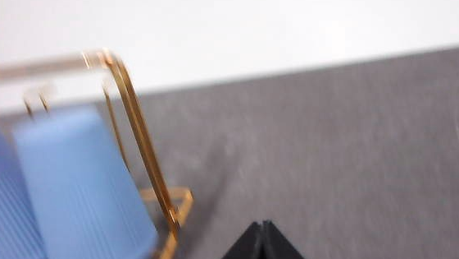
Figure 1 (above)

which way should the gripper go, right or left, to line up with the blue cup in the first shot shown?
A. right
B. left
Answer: B
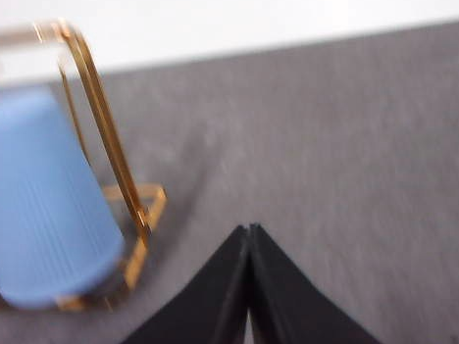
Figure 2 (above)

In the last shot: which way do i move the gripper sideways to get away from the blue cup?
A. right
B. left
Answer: A
